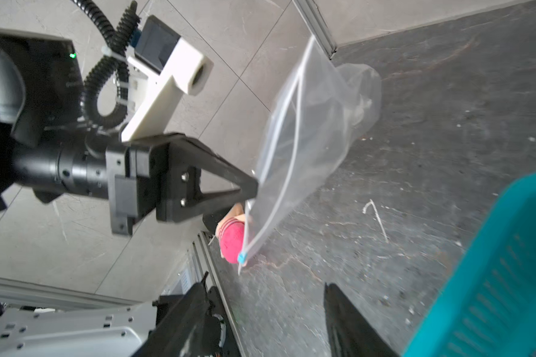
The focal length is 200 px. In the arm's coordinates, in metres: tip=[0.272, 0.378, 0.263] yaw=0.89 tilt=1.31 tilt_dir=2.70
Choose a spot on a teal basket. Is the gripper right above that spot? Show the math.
Teal basket: at (498, 312)
Spot straight below the gripper: (410, 345)
Offset right in the picture ≈ 0.085 m
Offset up in the picture ≈ 0.012 m
Picture right, in the arm's axes = (cos(yaw), sin(yaw)) = (cos(0.89), sin(0.89)) = (0.629, 0.777)
Picture up, in the arm's axes = (-sin(yaw), cos(yaw)) = (-0.777, 0.629)
Move = offset right × picture right + offset up × picture up = 0.085 × (0.629, 0.777) + 0.012 × (-0.777, 0.629) = (0.044, 0.074) m
Target = tip + move = (0.272, 0.378) + (0.044, 0.074) = (0.316, 0.452) m
Length of the move = √(0.044² + 0.074²) = 0.086 m
Lined up (within 0.02 m)? 0.086 ≥ 0.02, so no
